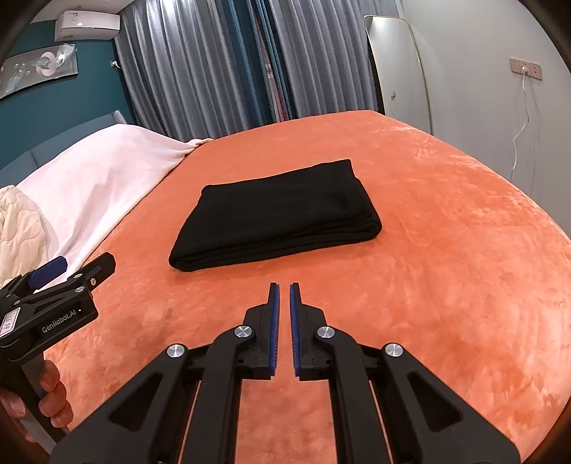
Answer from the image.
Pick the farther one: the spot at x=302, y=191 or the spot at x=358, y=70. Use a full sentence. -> From the camera's viewpoint, the farther of the spot at x=302, y=191 and the spot at x=358, y=70 is the spot at x=358, y=70.
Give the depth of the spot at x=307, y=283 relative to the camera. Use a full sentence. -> The spot at x=307, y=283 is at a depth of 0.239 m.
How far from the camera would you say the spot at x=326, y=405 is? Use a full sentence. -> The camera is separated from the spot at x=326, y=405 by 0.131 m.
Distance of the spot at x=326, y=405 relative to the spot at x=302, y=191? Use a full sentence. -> Taking depth into account, the spot at x=302, y=191 and the spot at x=326, y=405 are 0.267 m apart.
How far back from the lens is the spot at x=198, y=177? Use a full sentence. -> The spot at x=198, y=177 has a depth from the camera of 0.697 m.
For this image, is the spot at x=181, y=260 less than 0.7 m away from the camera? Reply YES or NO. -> YES
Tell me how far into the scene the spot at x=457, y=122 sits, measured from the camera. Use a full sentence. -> The spot at x=457, y=122 has a depth from the camera of 1.128 m.
